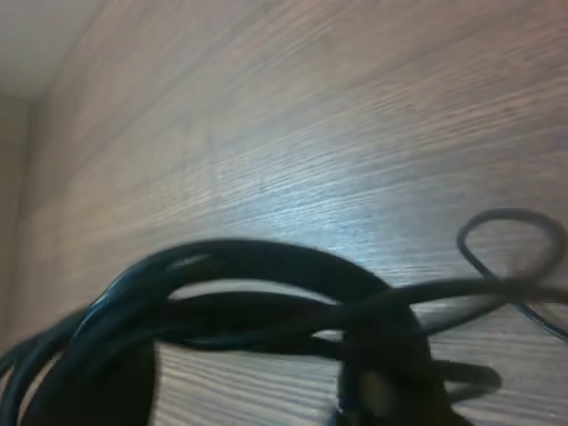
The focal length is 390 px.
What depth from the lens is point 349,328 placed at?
3.72 inches

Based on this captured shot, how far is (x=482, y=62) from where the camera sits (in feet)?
0.645

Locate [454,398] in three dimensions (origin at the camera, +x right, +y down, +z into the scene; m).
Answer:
(0.079, 0.086, 0.184)

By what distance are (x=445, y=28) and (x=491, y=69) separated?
37 mm

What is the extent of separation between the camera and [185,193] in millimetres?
355

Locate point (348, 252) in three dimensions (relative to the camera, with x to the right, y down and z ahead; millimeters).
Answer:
(38, 24, 232)

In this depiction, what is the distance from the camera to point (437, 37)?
0.701ft

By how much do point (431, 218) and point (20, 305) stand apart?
75.1 cm

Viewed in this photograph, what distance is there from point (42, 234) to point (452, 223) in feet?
2.214

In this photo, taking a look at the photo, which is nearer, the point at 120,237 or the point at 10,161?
the point at 120,237

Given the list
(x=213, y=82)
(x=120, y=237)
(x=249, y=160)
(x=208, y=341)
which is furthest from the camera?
(x=120, y=237)

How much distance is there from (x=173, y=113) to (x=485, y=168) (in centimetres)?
30.4

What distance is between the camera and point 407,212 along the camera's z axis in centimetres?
21.1

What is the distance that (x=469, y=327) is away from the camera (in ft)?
0.602

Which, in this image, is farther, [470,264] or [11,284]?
[11,284]

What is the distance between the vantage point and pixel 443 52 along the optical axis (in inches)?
8.26

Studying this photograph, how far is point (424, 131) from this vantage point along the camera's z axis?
211 mm

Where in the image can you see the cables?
[236,278]
